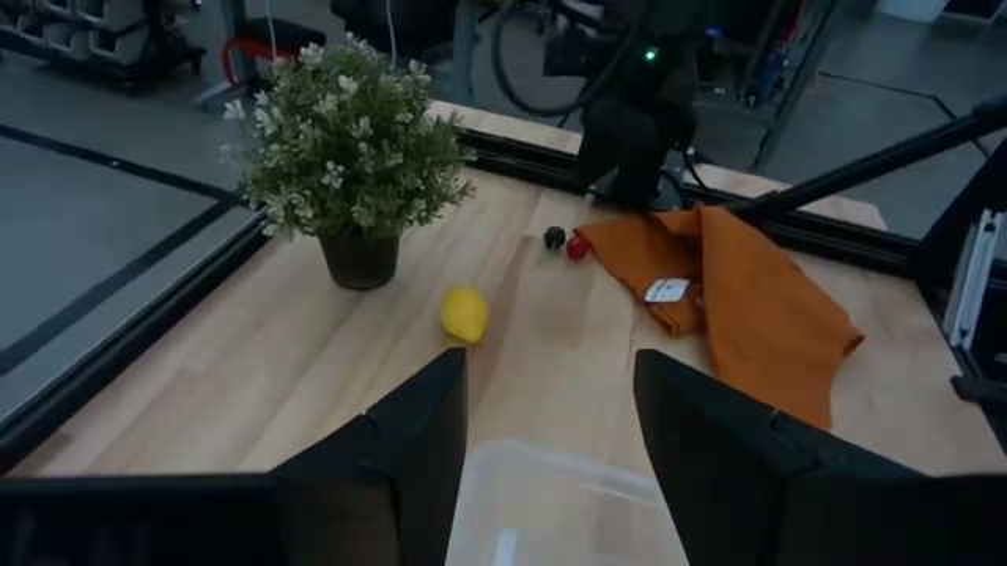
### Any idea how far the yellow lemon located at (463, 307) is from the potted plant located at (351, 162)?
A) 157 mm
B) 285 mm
A

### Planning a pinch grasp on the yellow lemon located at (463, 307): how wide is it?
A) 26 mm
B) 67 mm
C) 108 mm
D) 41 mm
D

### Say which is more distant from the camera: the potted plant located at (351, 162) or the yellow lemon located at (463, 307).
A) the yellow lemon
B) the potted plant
A

